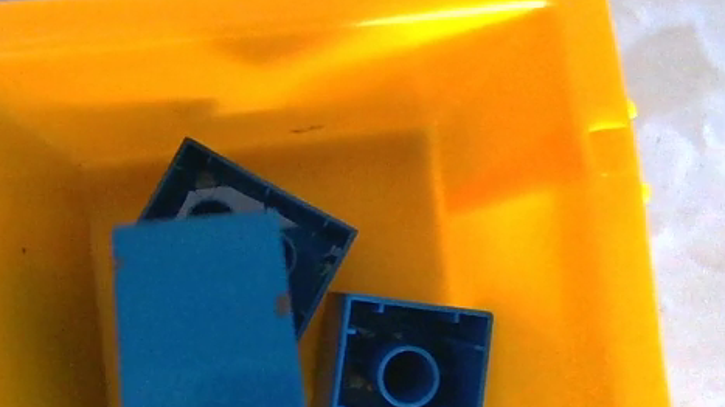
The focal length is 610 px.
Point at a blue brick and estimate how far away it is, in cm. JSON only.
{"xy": [407, 362], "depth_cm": 13.5}
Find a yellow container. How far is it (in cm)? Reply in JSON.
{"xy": [443, 106], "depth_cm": 14.9}
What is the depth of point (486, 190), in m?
0.14
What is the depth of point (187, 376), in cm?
11.3
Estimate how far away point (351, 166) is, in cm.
17.2
